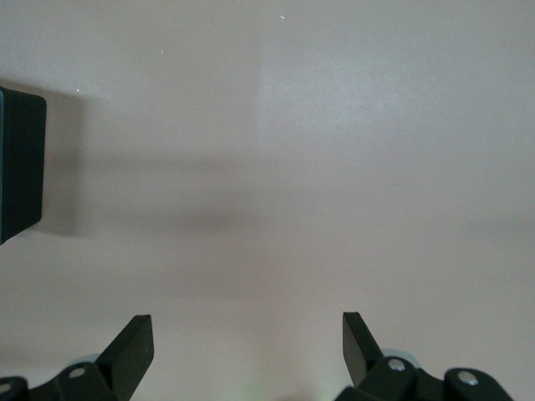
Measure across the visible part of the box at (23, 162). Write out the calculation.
Real size ≈ 21.9 cm
Edges: (23, 93), (23, 230)
Size in pixels = 230 - 93 = 137 px
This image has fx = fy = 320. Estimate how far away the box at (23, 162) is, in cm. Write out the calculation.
Depth = focal length × real size / size in pixels = 320 × 21.9 / 137 = 51.2 cm
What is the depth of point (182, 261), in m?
0.597
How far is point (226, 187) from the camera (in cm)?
56.4
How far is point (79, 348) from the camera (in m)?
0.645
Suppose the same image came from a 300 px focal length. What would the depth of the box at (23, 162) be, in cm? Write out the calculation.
Depth = focal length × real size / size in pixels = 300 × 21.9 / 137 = 48.0 cm
